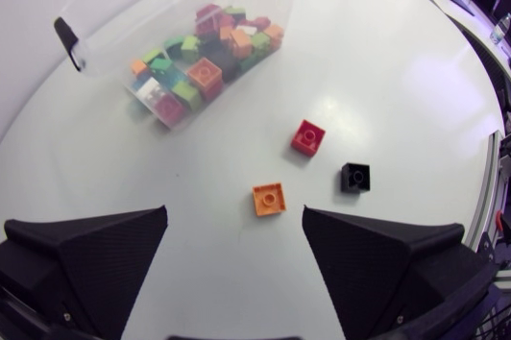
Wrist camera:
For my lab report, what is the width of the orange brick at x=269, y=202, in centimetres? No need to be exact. Around 3 cm
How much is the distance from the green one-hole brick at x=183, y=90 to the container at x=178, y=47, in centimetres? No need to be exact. Around 6 cm
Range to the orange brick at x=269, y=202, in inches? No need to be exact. Around 9 in
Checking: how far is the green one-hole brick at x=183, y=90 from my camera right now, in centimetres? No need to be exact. Around 23 cm
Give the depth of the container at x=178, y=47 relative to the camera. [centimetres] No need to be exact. Around 17 cm
